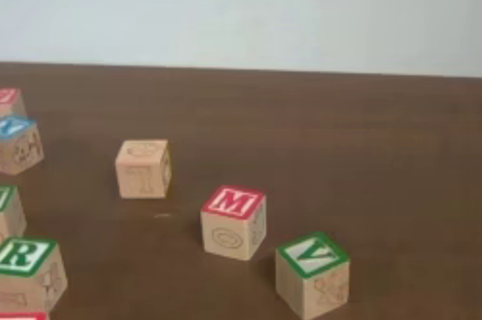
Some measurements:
If objects are stored in an array ordered by image column, with index 0 at the left, which gets the last index: the red-faced cube @ 236,211 or the green-faced cube @ 313,261?

The green-faced cube

Cropping away the upper part of the picture bit by bit, which of the green-faced cube @ 313,261 or the red-faced cube @ 236,211 is the last to remain?

The green-faced cube

To swap the green-faced cube @ 313,261 and the red-faced cube @ 236,211, which way should someone at the camera slide the green-faced cube @ 313,261, right or left?

Left

